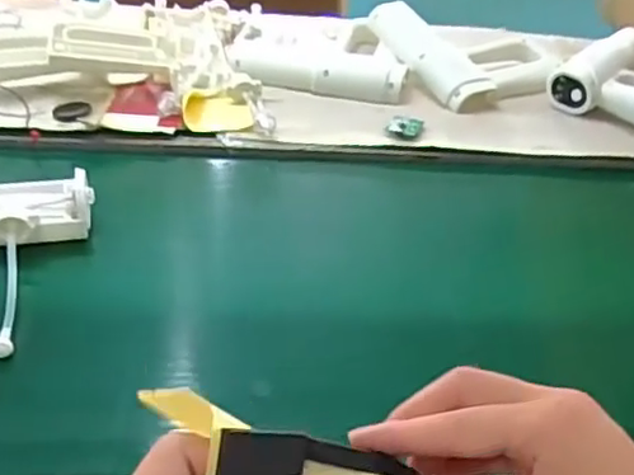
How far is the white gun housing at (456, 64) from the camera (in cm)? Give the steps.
Opposite edges: (367, 18), (551, 73)
Physical size ≈ 24.6 cm
Size in the image = sqrt((551 - 367)^2 + (73 - 18)^2) = 192 px
Focal length ≈ 750 px
Depth = focal length * physical size / size in the image = 750 * 24.6 / 192 = 96.1 cm
